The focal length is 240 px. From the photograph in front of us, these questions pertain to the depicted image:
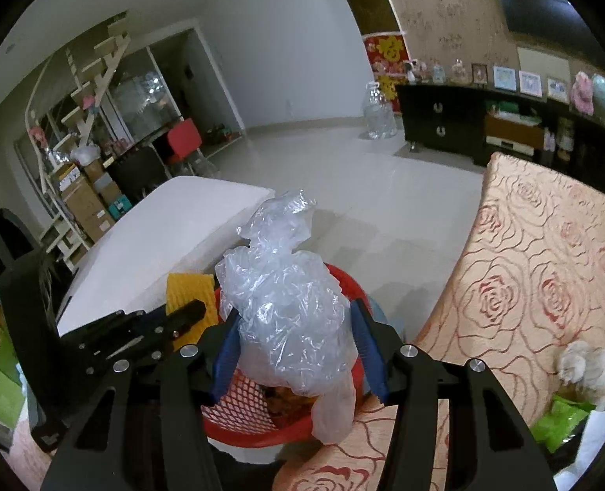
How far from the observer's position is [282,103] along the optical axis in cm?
247.7

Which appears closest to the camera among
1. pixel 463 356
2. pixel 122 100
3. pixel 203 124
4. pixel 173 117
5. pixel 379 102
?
pixel 463 356

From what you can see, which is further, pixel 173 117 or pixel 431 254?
pixel 173 117

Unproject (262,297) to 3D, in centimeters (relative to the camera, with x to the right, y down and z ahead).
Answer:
(-1.7, 2.2, 10.1)

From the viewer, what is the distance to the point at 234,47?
2191 millimetres

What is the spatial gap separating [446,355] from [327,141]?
1.960m

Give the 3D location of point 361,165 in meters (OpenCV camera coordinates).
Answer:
(0.364, -0.494, 1.404)

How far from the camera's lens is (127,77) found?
1990mm

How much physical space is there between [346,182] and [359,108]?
3.462 ft

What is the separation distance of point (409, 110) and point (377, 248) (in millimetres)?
877

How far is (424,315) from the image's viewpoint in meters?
0.626

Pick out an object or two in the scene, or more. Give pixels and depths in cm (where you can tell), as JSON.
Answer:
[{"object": "crumpled clear plastic bag", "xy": [286, 303]}, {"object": "bench", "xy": [537, 287]}, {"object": "crumpled pale tissue", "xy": [580, 365]}, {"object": "green packet", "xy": [560, 420]}, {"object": "red basket", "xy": [239, 396], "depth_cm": 25.0}]

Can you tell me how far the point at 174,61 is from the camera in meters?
3.108

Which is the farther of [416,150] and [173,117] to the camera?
[173,117]

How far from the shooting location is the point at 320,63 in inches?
68.39

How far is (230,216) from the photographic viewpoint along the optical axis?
1.640 ft

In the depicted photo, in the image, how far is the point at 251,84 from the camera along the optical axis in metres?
2.551

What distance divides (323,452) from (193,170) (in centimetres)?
283.8
